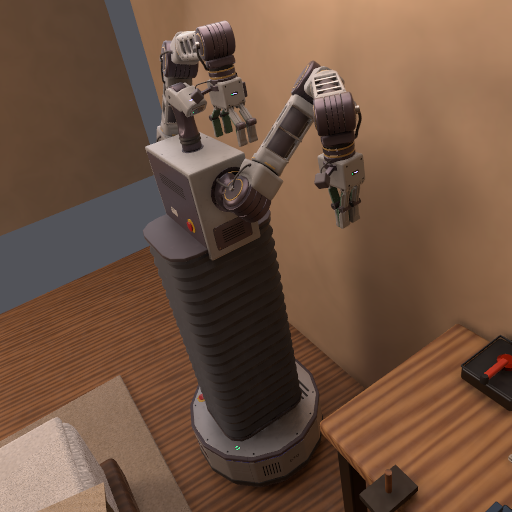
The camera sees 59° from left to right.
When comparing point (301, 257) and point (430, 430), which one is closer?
point (430, 430)

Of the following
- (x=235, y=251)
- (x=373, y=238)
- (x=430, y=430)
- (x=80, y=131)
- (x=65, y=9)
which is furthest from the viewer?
(x=80, y=131)

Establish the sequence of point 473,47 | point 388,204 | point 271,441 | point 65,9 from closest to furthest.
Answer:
1. point 473,47
2. point 388,204
3. point 271,441
4. point 65,9

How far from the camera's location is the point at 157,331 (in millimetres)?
2947

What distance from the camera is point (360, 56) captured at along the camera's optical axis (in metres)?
1.37

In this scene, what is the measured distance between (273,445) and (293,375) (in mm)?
291

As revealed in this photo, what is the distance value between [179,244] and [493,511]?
1.05 meters

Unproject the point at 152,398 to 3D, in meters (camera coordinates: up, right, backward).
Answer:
(-0.782, -0.568, -2.503)

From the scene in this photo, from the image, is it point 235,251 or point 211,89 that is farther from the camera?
point 235,251

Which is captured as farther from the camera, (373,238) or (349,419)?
(373,238)

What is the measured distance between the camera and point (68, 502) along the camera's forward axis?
1.24 m

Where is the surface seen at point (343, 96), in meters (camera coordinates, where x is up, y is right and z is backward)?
(0.295, 0.162, -0.843)

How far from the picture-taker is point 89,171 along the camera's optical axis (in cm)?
472.0

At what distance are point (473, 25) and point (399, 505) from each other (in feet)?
3.68

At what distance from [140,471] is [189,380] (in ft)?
1.82

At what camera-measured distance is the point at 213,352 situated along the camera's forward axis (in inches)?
63.18

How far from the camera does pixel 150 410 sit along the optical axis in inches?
95.98

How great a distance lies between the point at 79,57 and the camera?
4.25m

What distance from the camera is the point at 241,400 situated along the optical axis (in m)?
1.78

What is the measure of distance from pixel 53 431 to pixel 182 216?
89.8 centimetres

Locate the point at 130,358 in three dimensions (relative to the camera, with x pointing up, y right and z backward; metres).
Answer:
(-0.627, -0.767, -2.787)

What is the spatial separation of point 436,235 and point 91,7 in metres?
4.05

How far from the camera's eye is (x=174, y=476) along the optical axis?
6.905 feet
